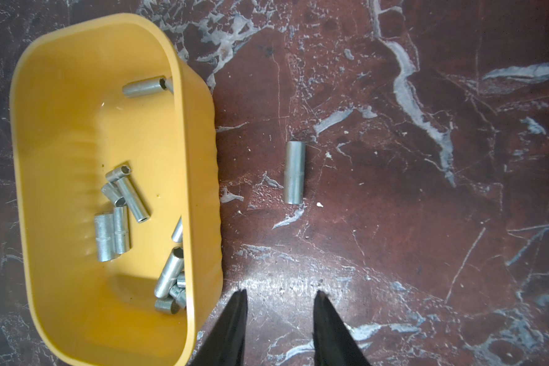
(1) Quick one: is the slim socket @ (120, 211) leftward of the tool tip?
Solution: Yep.
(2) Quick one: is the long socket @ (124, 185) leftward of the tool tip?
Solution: Yep.
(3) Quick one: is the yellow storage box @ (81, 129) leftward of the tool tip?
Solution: Yep.
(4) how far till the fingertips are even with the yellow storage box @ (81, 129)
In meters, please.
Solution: 0.149 m.
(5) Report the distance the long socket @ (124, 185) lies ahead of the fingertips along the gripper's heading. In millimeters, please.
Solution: 128 mm.
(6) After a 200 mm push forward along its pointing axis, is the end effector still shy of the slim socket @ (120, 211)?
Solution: Nope.
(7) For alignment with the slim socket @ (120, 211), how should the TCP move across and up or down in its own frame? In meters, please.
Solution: Left: 0.167 m / down: 0.034 m.
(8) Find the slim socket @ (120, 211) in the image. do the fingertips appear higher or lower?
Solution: Lower.
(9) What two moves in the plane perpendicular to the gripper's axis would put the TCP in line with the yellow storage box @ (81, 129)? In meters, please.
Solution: Left: 0.202 m / up: 0.038 m.
